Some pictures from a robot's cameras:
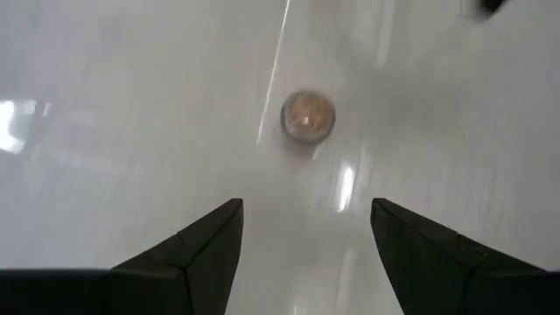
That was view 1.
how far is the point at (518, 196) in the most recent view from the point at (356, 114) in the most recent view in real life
151 mm

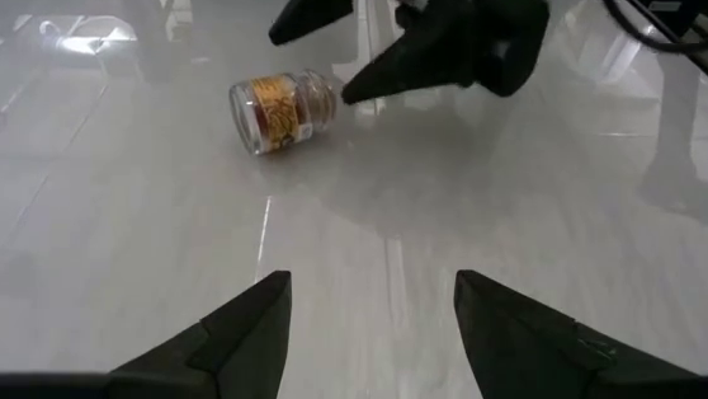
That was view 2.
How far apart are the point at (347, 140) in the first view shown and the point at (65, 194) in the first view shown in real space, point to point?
257 mm

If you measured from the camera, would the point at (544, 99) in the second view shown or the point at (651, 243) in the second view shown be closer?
the point at (651, 243) in the second view shown

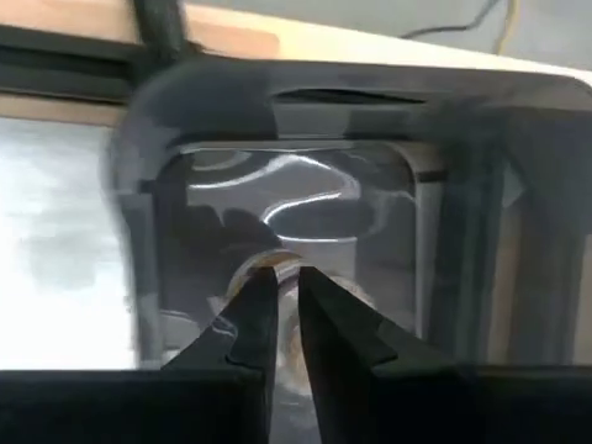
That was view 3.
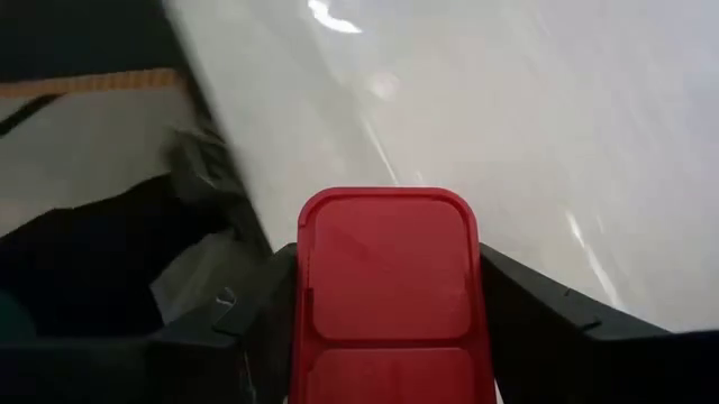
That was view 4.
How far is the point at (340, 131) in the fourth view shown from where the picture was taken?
284 mm

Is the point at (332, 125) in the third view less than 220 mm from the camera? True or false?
true

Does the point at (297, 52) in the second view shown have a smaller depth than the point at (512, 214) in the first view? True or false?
false

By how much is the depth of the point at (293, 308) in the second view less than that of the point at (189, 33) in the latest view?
147 mm

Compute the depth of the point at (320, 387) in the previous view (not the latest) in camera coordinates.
87 mm

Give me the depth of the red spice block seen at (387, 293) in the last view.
85 mm

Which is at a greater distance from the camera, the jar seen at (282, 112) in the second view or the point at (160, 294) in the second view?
the jar seen at (282, 112) in the second view

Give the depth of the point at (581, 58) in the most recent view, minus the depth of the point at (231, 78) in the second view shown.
-65 mm

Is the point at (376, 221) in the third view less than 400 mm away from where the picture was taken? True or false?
true

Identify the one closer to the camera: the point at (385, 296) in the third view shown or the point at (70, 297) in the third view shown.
the point at (70, 297) in the third view shown

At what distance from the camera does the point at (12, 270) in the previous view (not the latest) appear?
143 mm

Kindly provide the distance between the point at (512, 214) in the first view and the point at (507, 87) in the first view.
109 mm

